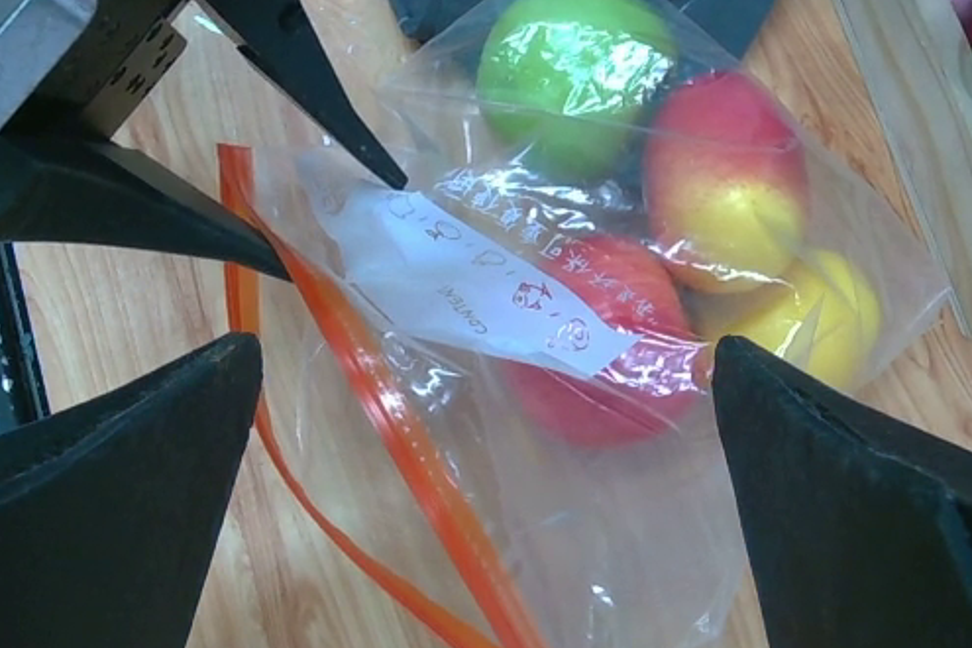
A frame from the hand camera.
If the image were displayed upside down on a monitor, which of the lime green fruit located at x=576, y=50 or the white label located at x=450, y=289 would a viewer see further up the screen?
The white label.
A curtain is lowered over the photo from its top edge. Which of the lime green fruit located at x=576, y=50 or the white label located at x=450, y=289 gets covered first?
The lime green fruit.
